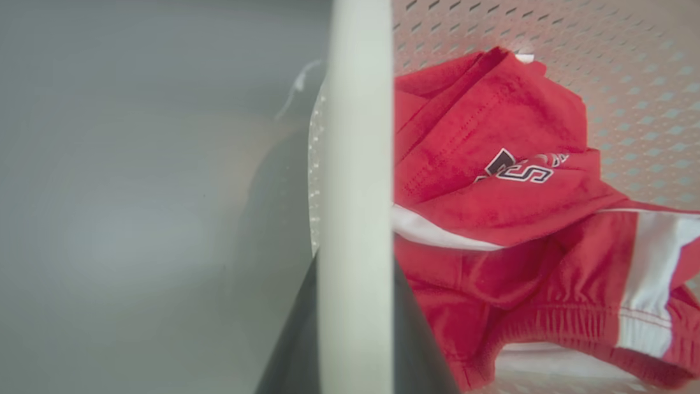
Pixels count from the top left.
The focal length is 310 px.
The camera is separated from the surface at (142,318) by 16.4 cm.
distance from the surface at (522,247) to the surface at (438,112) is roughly 9.3 cm
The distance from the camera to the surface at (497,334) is 16.7 cm.
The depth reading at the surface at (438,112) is 18.6 cm.
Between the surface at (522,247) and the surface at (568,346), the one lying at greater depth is the surface at (522,247).
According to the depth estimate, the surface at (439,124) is 17.8 cm from the camera.
